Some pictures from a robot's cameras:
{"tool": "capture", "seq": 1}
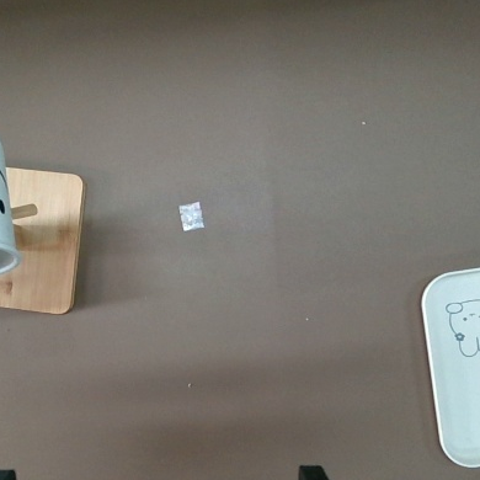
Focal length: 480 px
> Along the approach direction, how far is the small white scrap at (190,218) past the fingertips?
15.4 inches
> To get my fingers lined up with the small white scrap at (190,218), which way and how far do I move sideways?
right 0.3 inches
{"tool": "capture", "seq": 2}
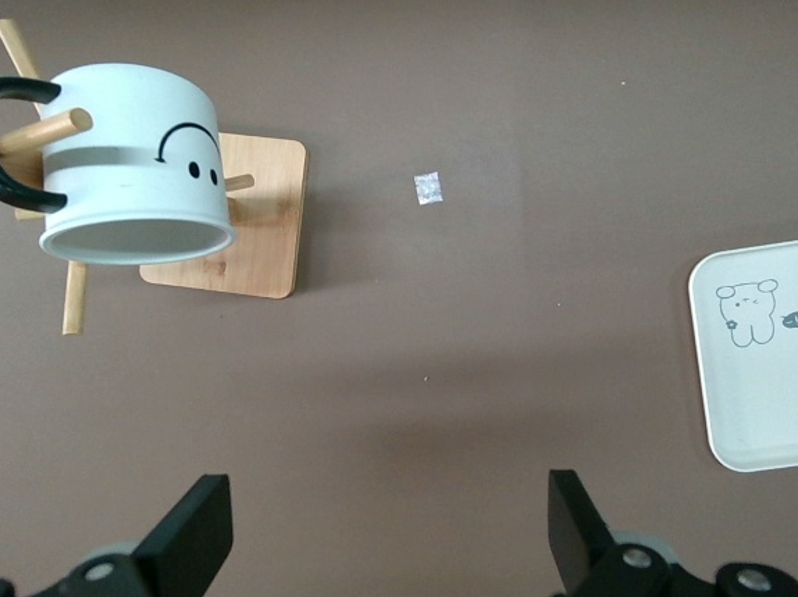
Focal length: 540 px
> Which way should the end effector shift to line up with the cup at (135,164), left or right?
left
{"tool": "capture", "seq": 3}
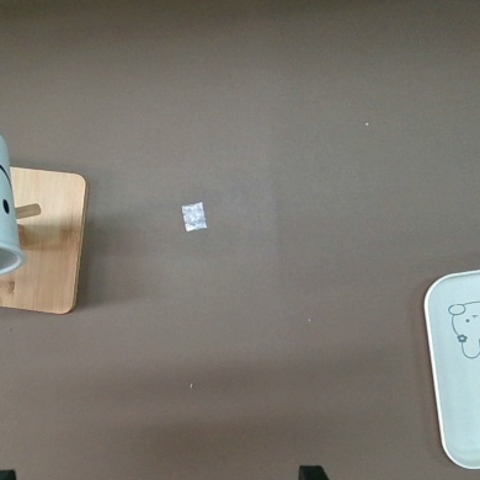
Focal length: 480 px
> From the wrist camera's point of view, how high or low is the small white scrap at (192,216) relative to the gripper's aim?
up 4.8 inches
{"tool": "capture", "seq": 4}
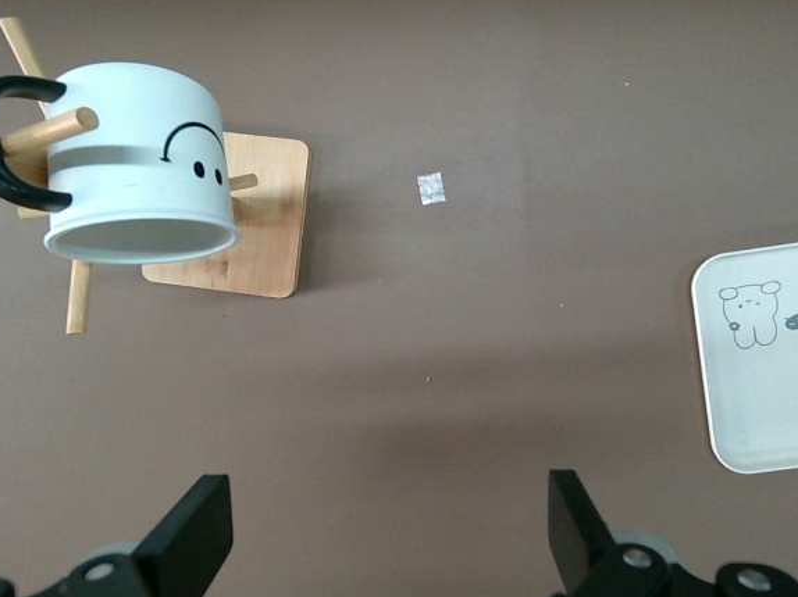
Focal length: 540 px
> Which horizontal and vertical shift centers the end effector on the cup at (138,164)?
left 5.2 inches, up 4.3 inches
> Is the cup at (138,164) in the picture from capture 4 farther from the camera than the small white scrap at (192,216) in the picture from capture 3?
no
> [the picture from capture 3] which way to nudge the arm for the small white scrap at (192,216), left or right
right
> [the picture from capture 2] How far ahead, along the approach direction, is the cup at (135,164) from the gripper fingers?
4.3 inches
